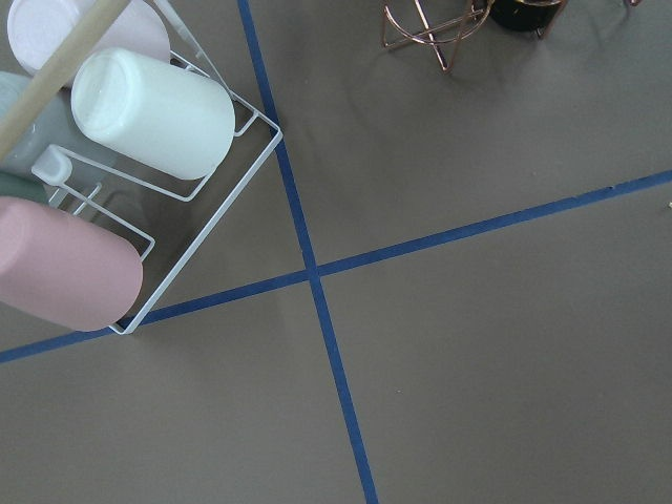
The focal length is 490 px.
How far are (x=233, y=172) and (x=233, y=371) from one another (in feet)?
0.57

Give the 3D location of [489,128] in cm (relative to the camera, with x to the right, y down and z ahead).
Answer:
(13.4, -11.1, 42.8)

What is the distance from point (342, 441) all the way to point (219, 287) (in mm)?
169

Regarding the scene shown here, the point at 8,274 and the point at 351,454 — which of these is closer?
the point at 8,274

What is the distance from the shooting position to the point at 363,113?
437 mm

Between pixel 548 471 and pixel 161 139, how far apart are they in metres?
0.39

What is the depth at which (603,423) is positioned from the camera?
1.302 ft

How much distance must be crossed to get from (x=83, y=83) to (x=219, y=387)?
0.26 m

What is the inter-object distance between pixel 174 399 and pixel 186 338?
53 mm

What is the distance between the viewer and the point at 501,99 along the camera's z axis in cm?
43.0

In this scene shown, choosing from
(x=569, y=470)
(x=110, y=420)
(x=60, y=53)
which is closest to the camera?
(x=60, y=53)

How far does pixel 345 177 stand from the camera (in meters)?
0.43

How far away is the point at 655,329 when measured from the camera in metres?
0.40

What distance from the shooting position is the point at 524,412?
0.40m

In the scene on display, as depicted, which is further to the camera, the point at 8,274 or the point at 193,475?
the point at 193,475

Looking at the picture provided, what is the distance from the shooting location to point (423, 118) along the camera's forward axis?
0.43 m

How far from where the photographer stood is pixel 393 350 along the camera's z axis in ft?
1.36

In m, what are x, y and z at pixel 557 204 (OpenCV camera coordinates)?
(0.188, -0.043, 0.417)

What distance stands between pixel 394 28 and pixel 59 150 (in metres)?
0.30

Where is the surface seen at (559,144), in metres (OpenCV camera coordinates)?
(0.192, -0.096, 0.422)

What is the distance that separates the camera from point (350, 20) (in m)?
0.45

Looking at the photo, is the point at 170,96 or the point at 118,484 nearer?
the point at 170,96

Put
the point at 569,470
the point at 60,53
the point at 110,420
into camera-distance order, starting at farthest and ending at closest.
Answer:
the point at 110,420 → the point at 569,470 → the point at 60,53
